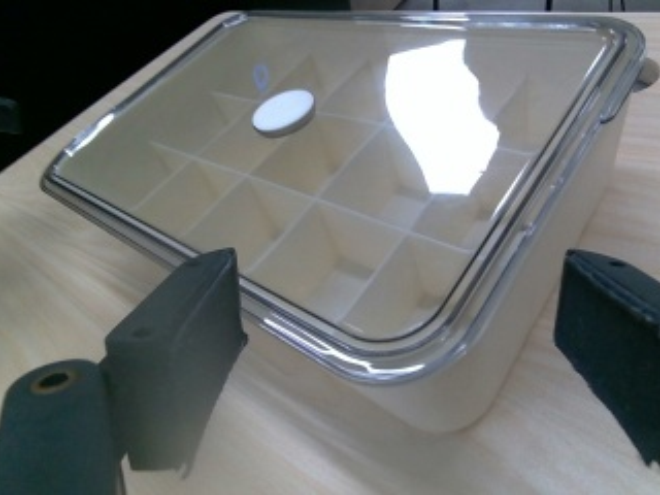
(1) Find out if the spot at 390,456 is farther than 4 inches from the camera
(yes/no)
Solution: yes
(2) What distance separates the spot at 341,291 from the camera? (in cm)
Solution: 24.8 centimetres
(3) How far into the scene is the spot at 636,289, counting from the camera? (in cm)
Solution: 7.2 centimetres
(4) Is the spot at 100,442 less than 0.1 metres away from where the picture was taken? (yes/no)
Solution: yes
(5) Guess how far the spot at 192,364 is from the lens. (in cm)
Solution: 7.4 centimetres
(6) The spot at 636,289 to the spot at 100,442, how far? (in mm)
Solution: 82 millimetres
